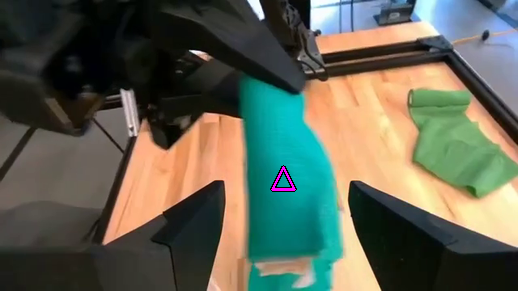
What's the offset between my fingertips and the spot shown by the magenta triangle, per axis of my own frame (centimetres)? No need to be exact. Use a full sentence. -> The move that takes the tool tip to the spot shown by the magenta triangle, in its own frame, is 0 centimetres to the left, 1 centimetre up and 1 centimetre back.
